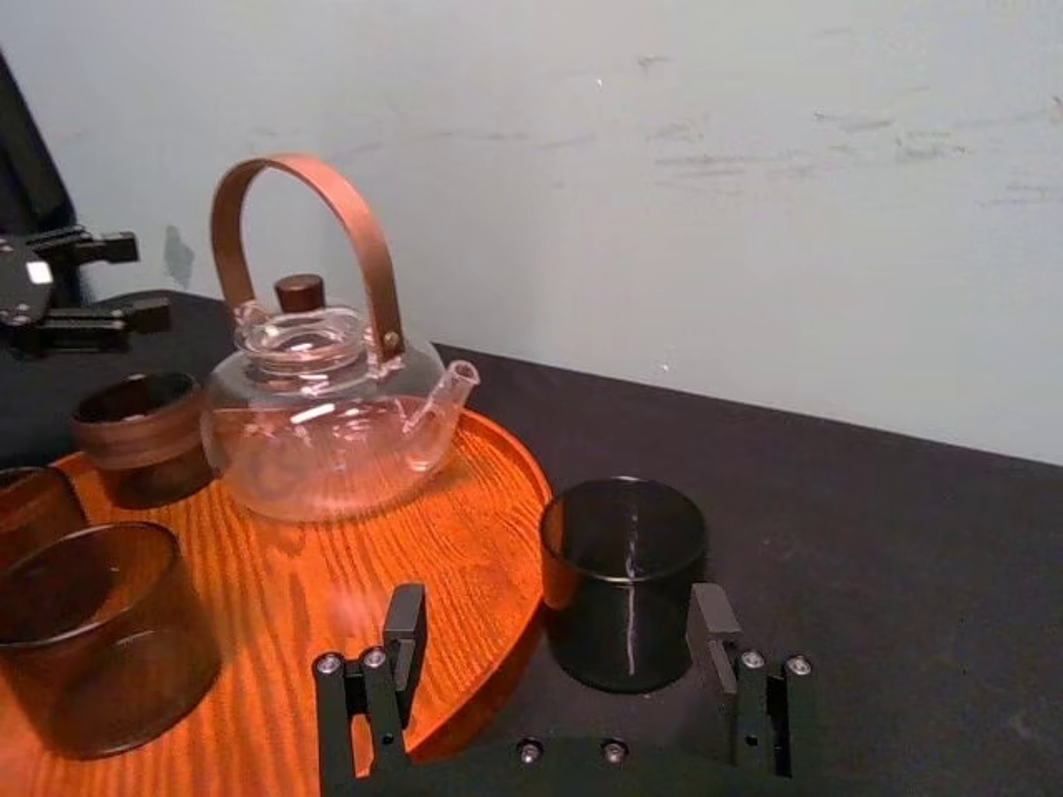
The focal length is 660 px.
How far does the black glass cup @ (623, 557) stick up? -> 5.7 cm
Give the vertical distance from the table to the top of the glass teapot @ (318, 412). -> 16.4 cm
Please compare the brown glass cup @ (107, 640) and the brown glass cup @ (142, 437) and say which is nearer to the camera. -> the brown glass cup @ (107, 640)
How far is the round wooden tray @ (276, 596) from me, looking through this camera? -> 30.4 cm
